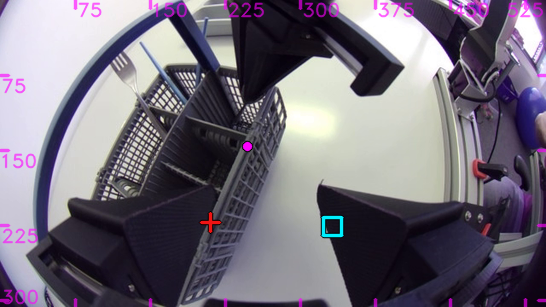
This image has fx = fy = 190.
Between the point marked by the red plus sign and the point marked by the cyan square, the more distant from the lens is the point marked by the red plus sign.
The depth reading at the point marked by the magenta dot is 15.9 cm.
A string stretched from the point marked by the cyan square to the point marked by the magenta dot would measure 9.5 cm.
